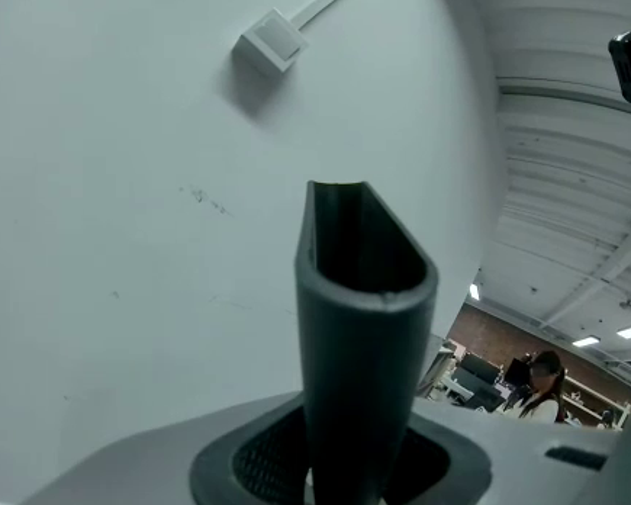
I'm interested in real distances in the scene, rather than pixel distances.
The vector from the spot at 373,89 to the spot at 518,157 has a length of 205 cm.
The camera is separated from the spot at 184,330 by 36 cm.
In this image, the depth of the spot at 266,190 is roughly 40 cm.
